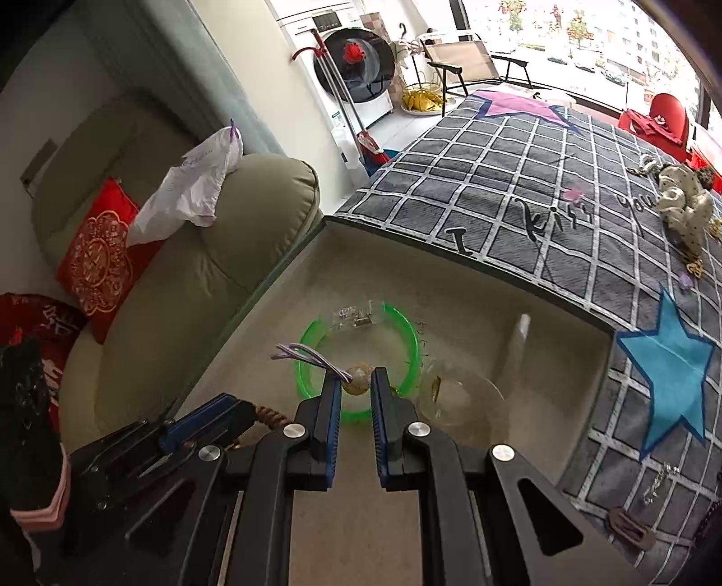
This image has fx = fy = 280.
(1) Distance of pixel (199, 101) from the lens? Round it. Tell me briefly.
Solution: Looking through the camera, pixel (199, 101) is about 21 in away.
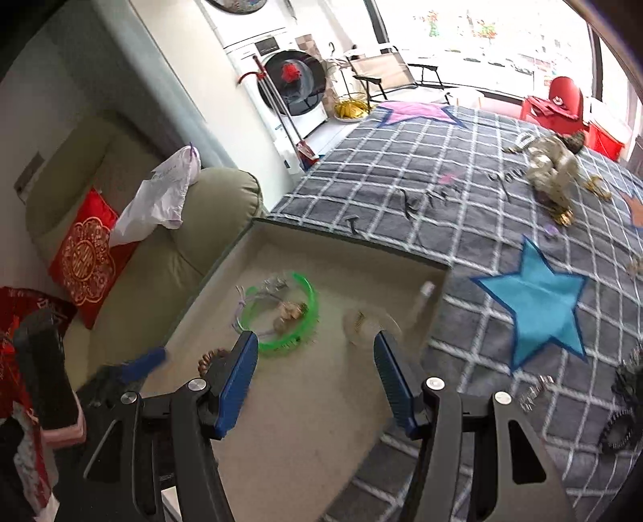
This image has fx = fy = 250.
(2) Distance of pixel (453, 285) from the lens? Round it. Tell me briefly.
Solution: Looking through the camera, pixel (453, 285) is about 7 in away.
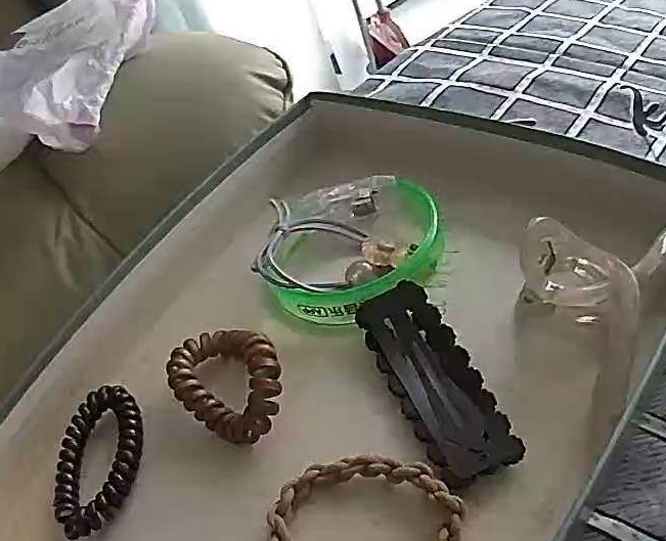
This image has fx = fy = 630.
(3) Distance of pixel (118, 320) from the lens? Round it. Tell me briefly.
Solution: Looking through the camera, pixel (118, 320) is about 11 in away.
